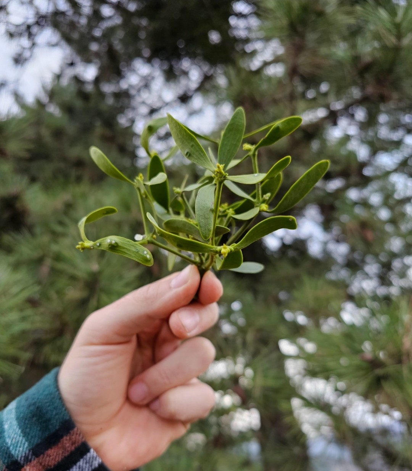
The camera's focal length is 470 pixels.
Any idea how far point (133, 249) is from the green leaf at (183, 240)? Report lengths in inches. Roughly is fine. 1 inch
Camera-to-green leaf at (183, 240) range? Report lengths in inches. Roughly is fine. 8 inches
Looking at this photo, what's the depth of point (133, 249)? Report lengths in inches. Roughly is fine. 8 inches
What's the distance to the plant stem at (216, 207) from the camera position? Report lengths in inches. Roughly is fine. 8 inches
